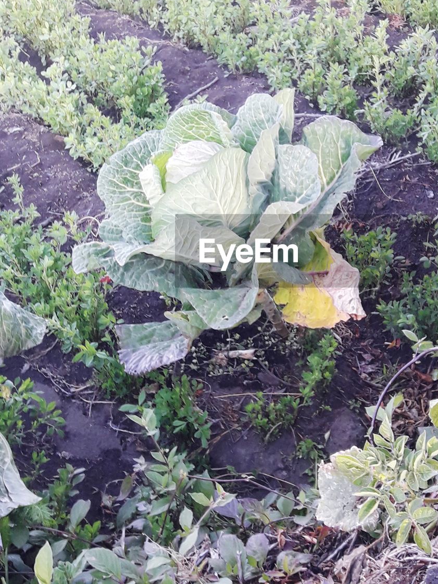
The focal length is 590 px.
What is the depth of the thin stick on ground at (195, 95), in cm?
345.7
